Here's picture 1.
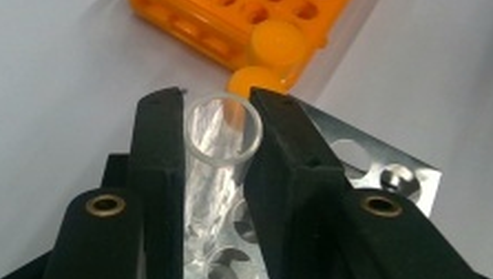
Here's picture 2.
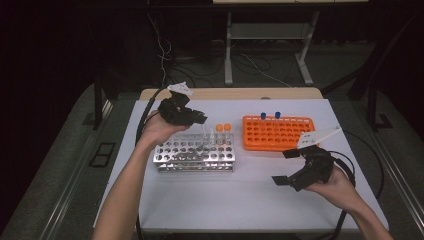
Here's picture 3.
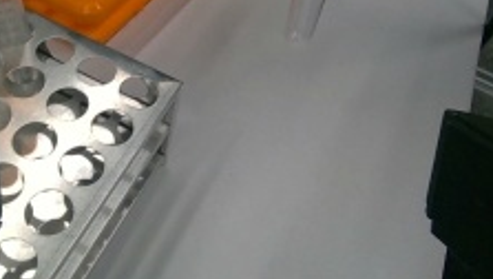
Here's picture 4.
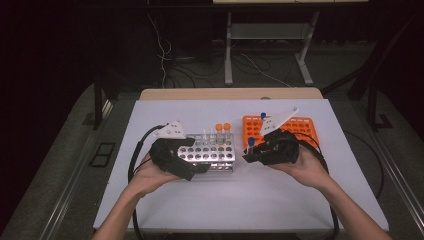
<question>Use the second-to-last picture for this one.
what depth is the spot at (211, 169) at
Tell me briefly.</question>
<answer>I'd say 29.4 cm.</answer>
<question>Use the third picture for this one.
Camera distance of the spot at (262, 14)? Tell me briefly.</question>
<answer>The depth is 37.9 cm.</answer>
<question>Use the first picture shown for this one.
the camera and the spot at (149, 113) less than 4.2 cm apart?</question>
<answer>no</answer>
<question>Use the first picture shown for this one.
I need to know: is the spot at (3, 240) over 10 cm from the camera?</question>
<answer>yes</answer>
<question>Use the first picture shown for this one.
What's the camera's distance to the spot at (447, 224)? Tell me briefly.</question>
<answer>Roughly 30.4 cm from the viewpoint.</answer>
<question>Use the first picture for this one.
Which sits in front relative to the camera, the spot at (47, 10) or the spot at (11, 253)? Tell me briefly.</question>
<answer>The spot at (11, 253), I think.</answer>
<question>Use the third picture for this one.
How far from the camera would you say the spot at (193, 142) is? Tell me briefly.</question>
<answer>It's about 30.1 cm away.</answer>
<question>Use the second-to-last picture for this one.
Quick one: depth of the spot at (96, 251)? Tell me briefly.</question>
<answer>23.7 cm, roughly.</answer>
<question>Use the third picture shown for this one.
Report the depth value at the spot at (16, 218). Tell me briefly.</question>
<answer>Its depth is about 17.4 cm.</answer>
